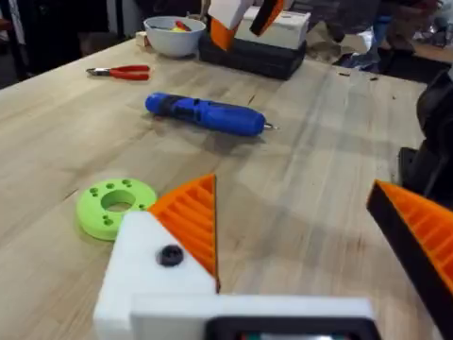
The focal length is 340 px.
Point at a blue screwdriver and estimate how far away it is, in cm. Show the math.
Location: (228, 118)
Edges: (145, 104), (275, 126)
Apparent span = √((275 − 145)² + (126 − 104)²) = 132 px
Real span ≈ 22.6 cm
Distance = focal length × real span ÷ apparent span = 340 × 22.6 ÷ 132 = 58.2 cm
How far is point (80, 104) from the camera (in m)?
0.616
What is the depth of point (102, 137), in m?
0.532
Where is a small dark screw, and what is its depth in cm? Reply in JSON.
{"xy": [170, 258], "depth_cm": 12.9}
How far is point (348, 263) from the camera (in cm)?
36.6
